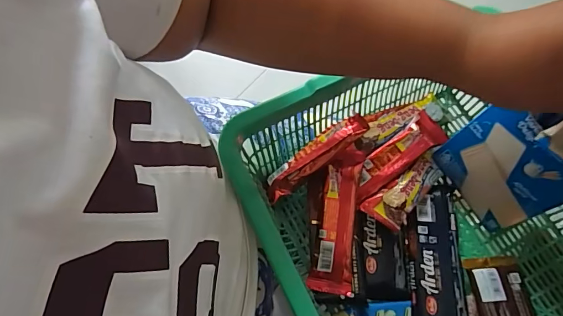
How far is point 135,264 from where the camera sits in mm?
175

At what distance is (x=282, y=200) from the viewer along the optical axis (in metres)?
0.47

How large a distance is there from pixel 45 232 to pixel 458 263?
398mm

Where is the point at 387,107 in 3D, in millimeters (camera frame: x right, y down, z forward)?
(132, -63, 488)

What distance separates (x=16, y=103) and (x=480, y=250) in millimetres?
458

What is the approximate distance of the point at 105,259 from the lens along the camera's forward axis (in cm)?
16.9

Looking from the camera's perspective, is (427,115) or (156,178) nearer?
(156,178)

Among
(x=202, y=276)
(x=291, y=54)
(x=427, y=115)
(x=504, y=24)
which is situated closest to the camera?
(x=202, y=276)

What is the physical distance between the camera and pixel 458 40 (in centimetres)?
26.1

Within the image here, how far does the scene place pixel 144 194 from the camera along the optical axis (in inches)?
7.21

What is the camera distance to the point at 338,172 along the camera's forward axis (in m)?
0.46

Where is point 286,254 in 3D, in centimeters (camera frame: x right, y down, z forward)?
(0.4, 8.6, 35.0)

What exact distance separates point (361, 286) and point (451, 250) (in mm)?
107

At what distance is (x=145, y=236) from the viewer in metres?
0.18

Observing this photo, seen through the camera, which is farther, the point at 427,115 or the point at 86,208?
the point at 427,115

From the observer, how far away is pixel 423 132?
0.47m

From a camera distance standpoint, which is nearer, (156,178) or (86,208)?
(86,208)

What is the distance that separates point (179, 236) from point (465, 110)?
0.44 meters

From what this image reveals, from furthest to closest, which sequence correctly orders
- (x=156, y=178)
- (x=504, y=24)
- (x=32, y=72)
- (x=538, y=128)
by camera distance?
(x=538, y=128) > (x=504, y=24) > (x=156, y=178) > (x=32, y=72)

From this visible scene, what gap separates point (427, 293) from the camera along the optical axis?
408mm

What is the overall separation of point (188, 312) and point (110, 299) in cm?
5.0

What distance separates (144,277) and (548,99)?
10.28 inches

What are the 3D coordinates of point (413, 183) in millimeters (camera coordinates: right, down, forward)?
(150, 29, 446)
